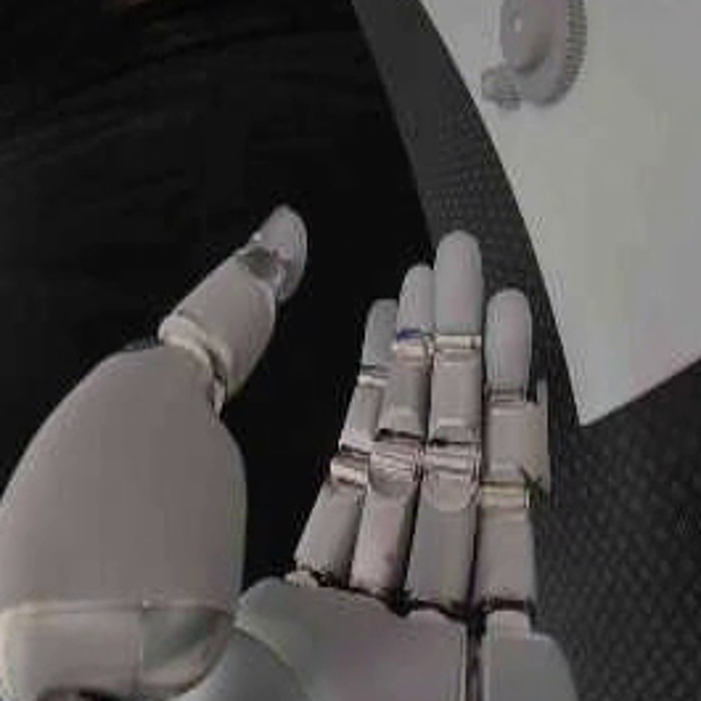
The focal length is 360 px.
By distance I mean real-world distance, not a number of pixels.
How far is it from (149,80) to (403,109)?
1204mm

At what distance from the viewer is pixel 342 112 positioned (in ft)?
3.281

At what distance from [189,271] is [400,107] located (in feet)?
1.921

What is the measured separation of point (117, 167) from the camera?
91.2 centimetres

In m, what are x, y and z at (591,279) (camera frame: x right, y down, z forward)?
(0.117, -0.028, 0.156)

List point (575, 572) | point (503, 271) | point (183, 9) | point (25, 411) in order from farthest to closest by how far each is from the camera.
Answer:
point (183, 9) > point (25, 411) > point (503, 271) > point (575, 572)

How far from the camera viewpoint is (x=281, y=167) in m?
0.911

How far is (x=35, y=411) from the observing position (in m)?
0.639

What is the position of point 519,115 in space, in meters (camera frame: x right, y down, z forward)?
(0.103, -0.109, 0.187)

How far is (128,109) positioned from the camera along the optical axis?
1.023 metres

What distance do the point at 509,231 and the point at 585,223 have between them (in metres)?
0.077

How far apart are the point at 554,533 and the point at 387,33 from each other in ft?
1.528

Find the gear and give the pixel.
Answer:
[543,19]

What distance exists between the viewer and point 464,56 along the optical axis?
23.1 cm

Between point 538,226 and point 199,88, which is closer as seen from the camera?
point 538,226

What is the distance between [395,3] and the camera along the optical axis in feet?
1.169

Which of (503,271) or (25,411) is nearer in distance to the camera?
(503,271)

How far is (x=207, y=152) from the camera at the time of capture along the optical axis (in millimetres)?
929
